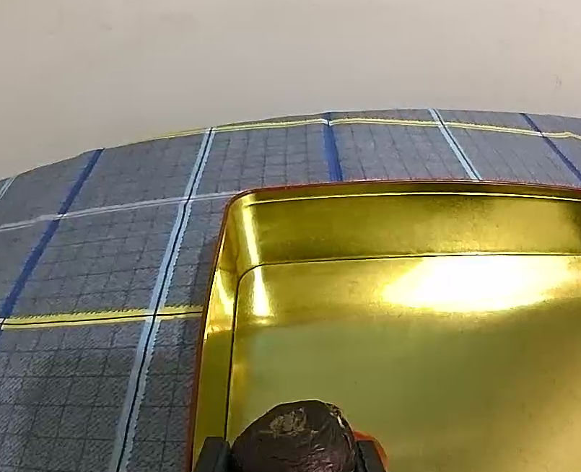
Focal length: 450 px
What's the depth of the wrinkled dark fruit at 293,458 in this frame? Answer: Close to 9.5cm.
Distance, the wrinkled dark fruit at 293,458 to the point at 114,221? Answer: The distance is about 24.3cm.
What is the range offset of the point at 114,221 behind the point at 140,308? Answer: Depth difference is 7.0cm.
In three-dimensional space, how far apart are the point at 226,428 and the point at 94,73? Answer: The distance is about 46.3cm.
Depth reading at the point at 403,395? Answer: Close to 17.0cm.
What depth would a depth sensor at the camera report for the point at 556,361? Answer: Around 17.7cm.
